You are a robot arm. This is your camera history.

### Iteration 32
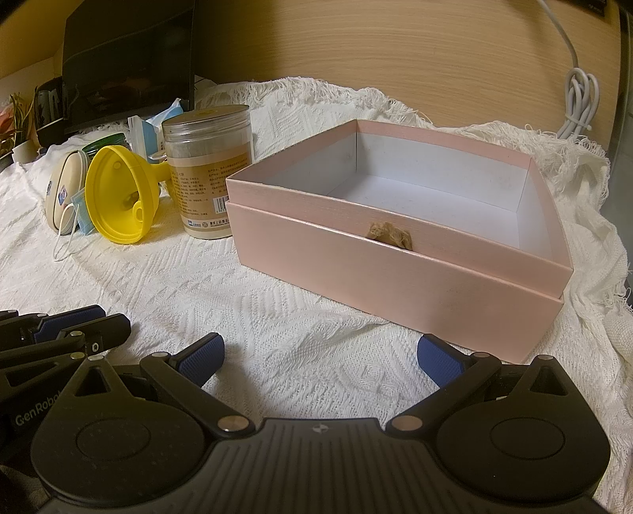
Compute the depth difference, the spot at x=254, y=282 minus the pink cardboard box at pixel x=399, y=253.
The spot at x=254, y=282 is 6.1 centimeters farther back.
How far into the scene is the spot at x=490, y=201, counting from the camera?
Approximately 26.5 centimeters.
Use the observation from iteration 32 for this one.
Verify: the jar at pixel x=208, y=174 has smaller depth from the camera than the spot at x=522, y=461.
No

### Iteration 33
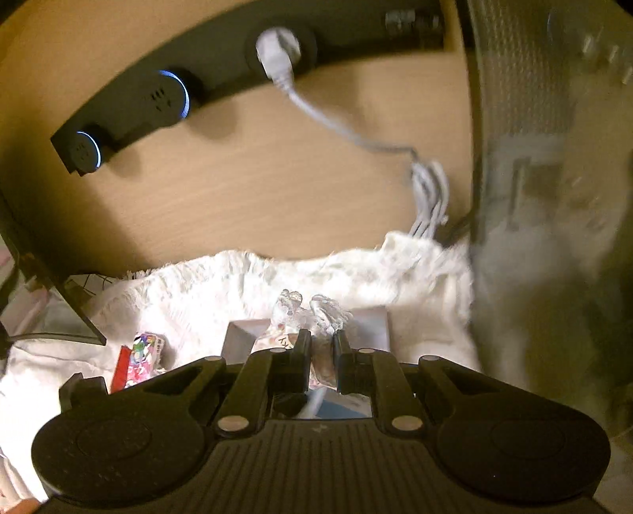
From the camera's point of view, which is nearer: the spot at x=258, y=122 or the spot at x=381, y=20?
That's the spot at x=381, y=20.
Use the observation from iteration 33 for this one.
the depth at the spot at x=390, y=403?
It's roughly 6.3 centimeters from the lens.
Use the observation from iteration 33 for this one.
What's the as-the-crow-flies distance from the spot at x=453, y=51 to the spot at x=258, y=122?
About 20.7 centimeters.

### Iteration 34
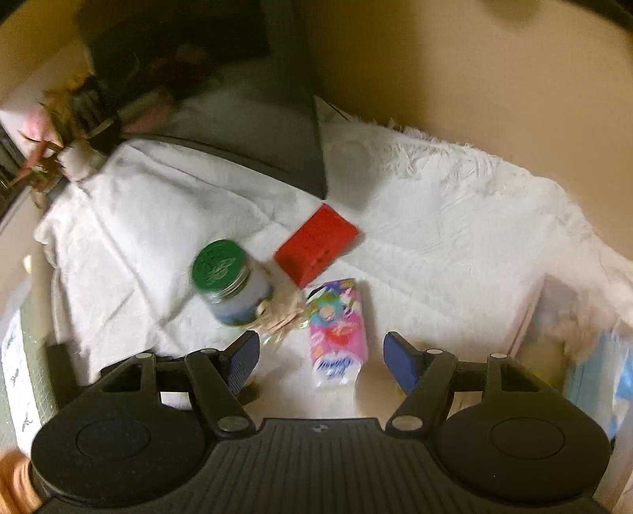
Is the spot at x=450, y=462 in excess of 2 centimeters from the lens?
Yes
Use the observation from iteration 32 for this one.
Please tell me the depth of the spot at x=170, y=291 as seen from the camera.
18.9 centimeters or so.
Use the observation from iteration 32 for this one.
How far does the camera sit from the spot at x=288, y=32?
It's 35.3 centimeters away.
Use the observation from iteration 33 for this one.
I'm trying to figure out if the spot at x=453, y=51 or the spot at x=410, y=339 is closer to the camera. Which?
Should be the spot at x=453, y=51.
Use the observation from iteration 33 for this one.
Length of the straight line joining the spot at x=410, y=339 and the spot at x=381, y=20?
It's about 32.1 centimeters.
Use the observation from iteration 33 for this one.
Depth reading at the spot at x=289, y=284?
39.6 centimeters from the camera.
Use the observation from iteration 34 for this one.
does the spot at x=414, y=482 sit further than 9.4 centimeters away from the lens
No
